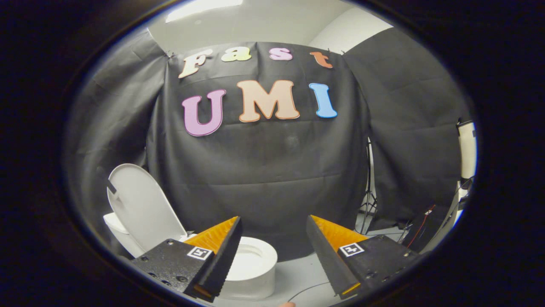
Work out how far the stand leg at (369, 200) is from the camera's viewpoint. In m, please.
0.989 meters.
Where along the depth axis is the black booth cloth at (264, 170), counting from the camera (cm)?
72.2 centimeters.
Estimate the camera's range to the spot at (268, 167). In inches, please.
28.7 inches.
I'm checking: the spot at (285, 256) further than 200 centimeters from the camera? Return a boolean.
False
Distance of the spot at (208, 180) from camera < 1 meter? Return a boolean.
True
